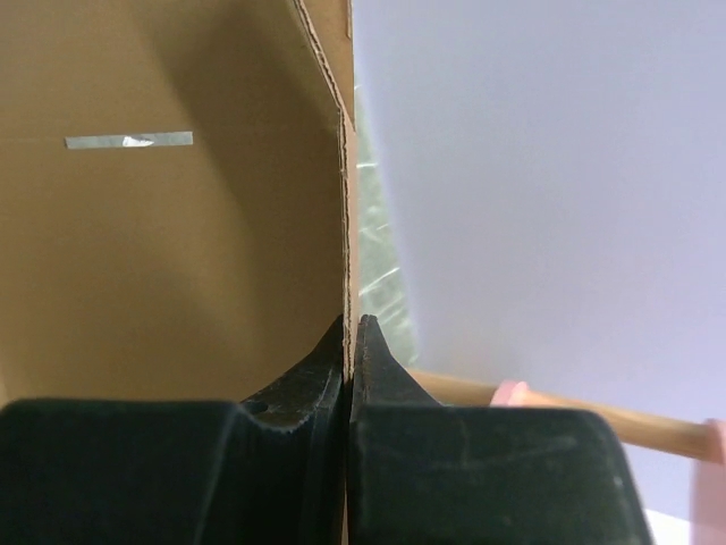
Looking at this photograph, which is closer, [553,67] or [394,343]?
[553,67]

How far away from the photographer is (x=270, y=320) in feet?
0.546

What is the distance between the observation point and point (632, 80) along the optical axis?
1.270 feet

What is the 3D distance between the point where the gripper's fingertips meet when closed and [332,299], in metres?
0.015

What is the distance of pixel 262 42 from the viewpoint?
5.85 inches

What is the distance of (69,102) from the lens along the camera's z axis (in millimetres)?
171

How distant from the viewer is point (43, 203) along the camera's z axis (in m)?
0.179

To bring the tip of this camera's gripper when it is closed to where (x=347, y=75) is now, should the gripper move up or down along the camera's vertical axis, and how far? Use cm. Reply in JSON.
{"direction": "up", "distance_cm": 7.8}

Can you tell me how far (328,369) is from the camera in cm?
9.6

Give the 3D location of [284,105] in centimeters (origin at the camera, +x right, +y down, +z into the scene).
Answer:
(-3.0, -5.6, 15.1)

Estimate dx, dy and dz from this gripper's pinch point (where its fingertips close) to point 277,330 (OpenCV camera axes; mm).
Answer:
(-30, 4, 17)

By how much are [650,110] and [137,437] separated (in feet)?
1.553

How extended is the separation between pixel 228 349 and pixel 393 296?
0.448 metres

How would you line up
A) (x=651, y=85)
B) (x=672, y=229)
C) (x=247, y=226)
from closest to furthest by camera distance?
(x=247, y=226) → (x=651, y=85) → (x=672, y=229)

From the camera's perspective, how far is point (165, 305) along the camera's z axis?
17.3 cm

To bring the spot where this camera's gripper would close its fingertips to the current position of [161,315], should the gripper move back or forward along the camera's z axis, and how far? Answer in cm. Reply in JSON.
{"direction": "forward", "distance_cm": 2.4}

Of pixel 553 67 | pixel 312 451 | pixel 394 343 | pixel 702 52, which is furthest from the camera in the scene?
pixel 394 343

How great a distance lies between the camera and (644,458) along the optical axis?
1.956 ft

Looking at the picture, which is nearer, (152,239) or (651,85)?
(152,239)

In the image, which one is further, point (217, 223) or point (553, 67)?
point (553, 67)

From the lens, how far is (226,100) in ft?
0.516

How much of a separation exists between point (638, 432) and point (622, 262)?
0.179m

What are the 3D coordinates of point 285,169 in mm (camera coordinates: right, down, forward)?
(-30, -35, 156)

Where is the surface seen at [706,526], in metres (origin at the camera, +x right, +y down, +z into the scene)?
(0.262, 0.201, 0.347)

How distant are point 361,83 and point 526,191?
8.71 inches

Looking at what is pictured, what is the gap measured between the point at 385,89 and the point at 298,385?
0.473 m

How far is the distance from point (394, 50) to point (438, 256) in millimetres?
257
